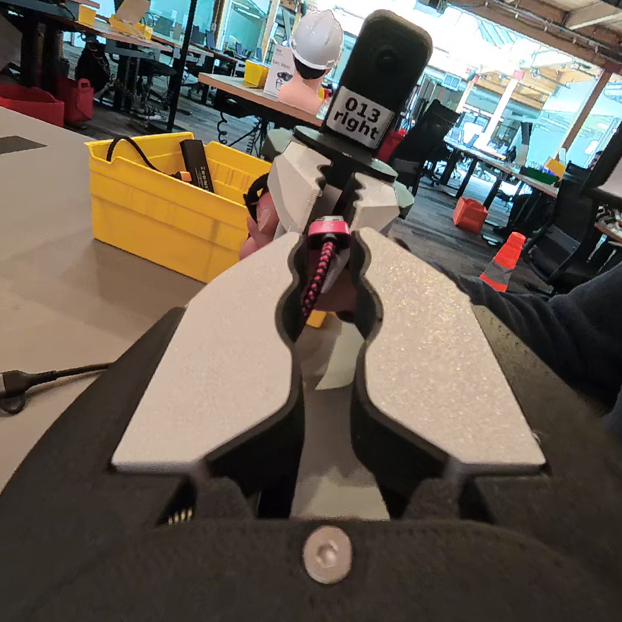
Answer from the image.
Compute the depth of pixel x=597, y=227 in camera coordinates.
Around 246.9 cm.
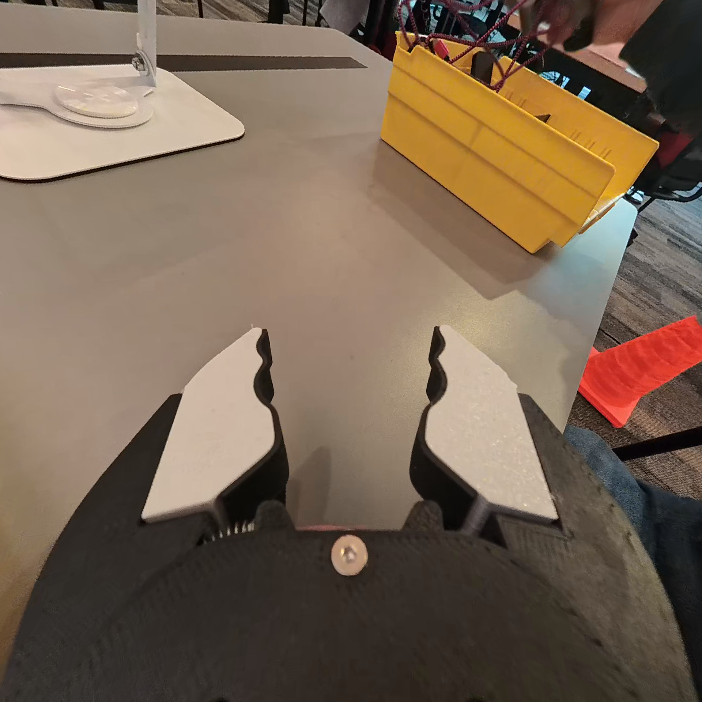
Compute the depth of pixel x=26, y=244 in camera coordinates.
Around 18.9 cm.
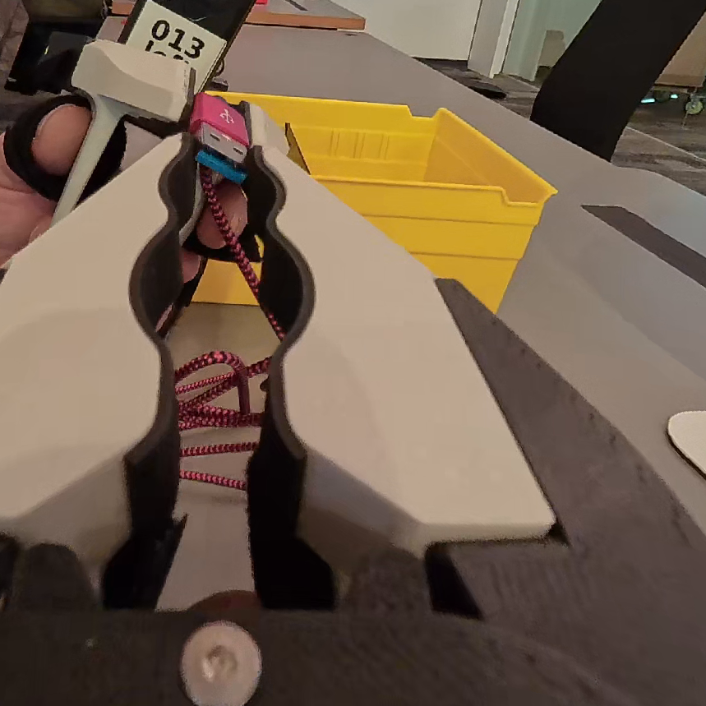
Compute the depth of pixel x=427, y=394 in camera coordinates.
Around 8.3 cm.
